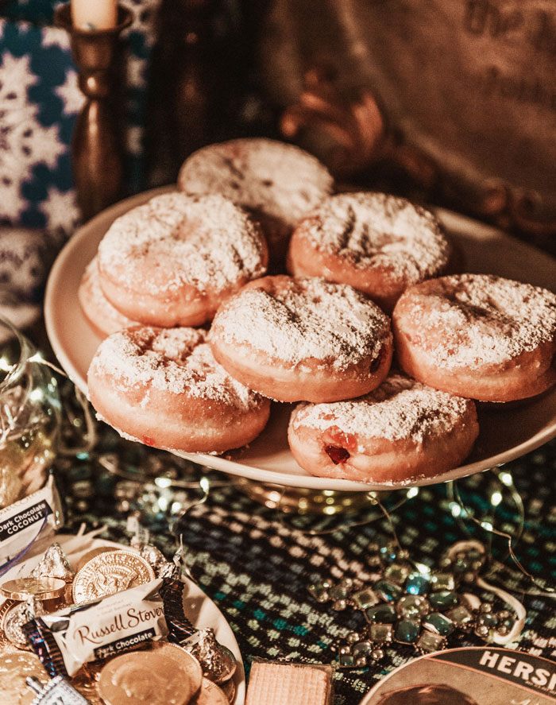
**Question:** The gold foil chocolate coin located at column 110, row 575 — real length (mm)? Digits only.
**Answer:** 38

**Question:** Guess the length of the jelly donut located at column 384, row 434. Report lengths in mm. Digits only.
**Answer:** 89

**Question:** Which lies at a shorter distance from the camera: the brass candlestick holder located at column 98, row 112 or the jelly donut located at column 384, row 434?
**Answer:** jelly donut

